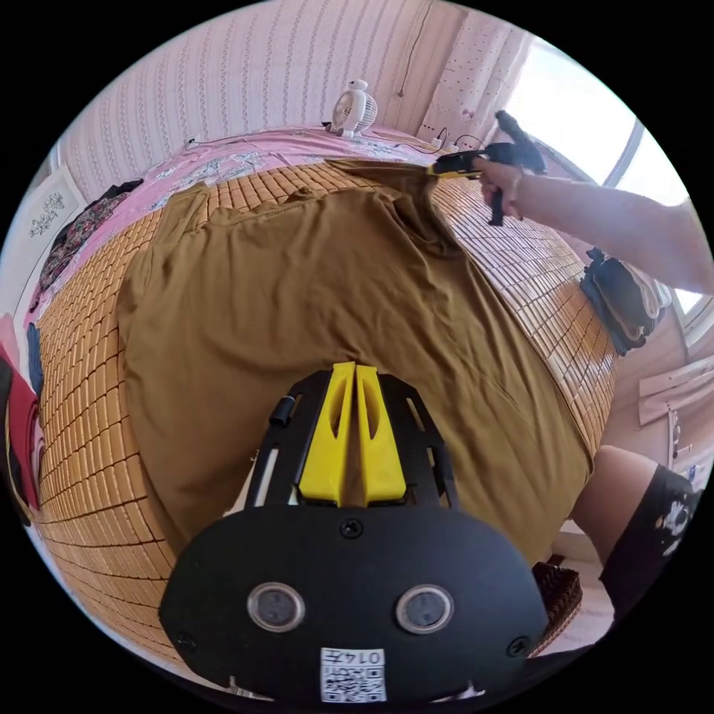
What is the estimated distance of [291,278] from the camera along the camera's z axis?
25.3cm

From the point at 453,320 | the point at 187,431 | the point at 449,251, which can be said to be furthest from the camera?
the point at 449,251

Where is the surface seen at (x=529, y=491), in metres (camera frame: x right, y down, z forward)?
(0.218, 0.164, 0.184)

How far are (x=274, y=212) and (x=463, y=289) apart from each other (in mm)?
363

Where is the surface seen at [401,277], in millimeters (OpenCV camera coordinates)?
(62, -124, 280)

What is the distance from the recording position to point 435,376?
225 millimetres

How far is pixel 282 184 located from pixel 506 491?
2.331ft

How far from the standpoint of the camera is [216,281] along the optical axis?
9.37 inches

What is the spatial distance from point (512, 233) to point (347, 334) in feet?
2.121

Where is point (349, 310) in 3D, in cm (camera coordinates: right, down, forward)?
(-1.1, -6.4, 24.5)

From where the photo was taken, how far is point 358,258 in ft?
0.933

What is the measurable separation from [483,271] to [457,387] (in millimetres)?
246

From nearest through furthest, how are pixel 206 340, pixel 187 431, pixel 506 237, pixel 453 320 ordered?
pixel 187 431 < pixel 206 340 < pixel 453 320 < pixel 506 237

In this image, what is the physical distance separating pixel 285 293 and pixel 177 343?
0.152 m

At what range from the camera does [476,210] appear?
46.8cm

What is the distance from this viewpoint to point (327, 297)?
0.248m

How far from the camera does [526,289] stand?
343 millimetres

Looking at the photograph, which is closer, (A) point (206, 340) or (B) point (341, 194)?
(A) point (206, 340)

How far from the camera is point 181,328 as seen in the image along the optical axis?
20.5 cm

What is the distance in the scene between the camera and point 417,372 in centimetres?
22.4

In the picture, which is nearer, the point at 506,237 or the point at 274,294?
the point at 274,294

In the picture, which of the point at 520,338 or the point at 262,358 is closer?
the point at 262,358

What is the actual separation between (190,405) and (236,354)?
0.075 meters
